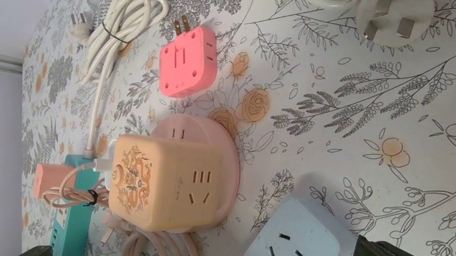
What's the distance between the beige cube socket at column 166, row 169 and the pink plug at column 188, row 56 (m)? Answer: I'd say 0.138 m.
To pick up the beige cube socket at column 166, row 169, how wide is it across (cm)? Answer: It measures about 7.4 cm.
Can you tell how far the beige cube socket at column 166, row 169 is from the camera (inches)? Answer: The beige cube socket at column 166, row 169 sits about 7.5 in away.
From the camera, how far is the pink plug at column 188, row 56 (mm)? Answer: I'd say 290 mm.
